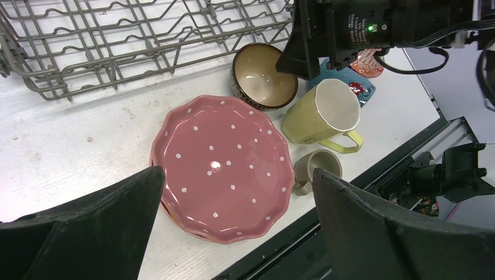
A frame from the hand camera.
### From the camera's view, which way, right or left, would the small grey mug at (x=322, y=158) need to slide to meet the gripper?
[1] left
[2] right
1

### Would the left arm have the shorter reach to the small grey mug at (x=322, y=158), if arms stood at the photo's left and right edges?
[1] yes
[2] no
2

